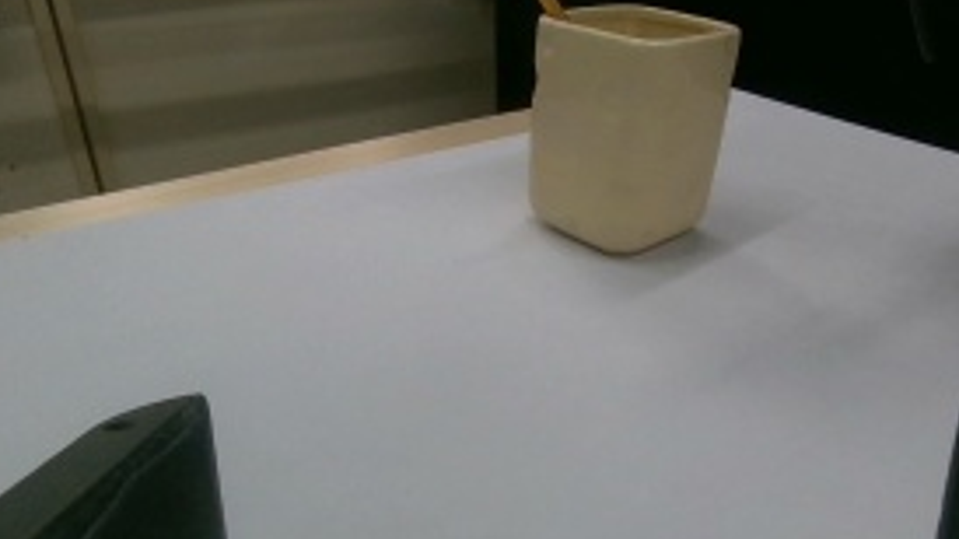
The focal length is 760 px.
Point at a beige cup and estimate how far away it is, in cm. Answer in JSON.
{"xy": [631, 120], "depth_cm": 36.2}
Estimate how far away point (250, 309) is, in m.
0.347
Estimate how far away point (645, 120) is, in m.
0.361
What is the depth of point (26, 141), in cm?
128.1
